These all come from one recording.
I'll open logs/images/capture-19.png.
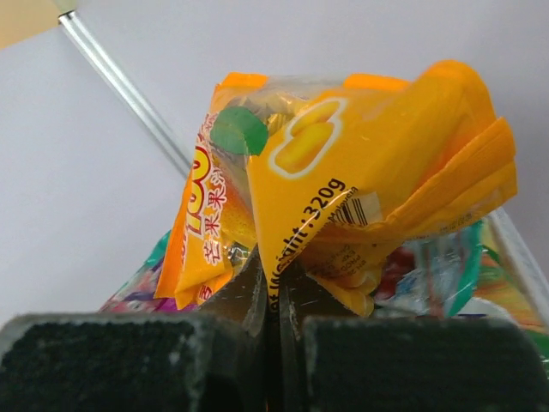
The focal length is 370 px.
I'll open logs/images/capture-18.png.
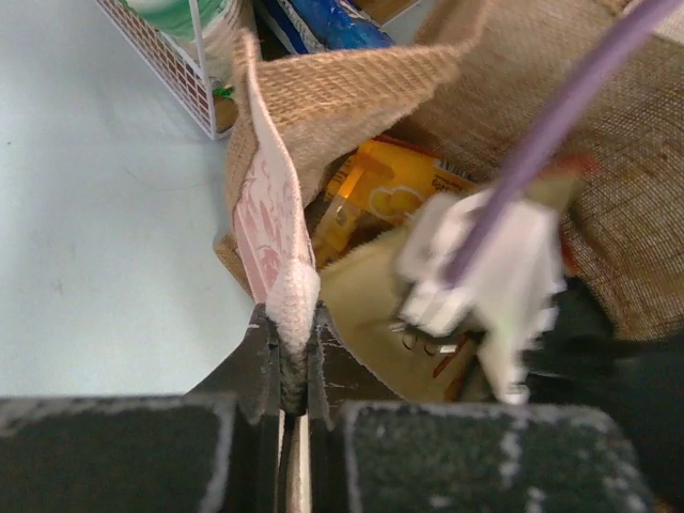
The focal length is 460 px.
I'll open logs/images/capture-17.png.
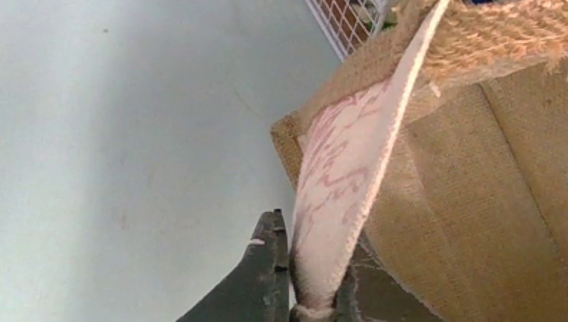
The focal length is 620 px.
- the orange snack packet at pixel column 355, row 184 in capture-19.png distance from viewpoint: 10.3 cm
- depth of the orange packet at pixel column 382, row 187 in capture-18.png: 30.0 cm
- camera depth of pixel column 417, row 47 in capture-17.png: 10.4 cm
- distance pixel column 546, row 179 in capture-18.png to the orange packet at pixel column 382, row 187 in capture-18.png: 9.6 cm
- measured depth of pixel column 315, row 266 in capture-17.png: 10.6 cm
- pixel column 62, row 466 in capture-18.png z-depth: 3.0 cm
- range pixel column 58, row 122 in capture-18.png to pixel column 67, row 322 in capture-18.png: 16.6 cm
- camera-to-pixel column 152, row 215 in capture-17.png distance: 36.5 cm
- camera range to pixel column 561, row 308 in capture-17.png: 33.4 cm
